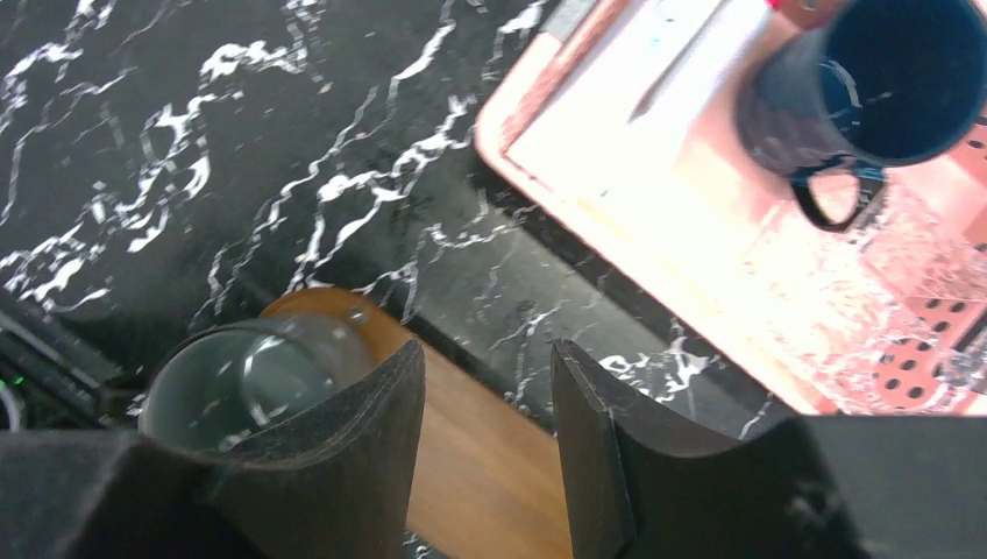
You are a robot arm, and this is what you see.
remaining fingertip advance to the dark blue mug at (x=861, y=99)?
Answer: 199 mm
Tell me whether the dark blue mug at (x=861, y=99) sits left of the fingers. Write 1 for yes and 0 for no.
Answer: 0
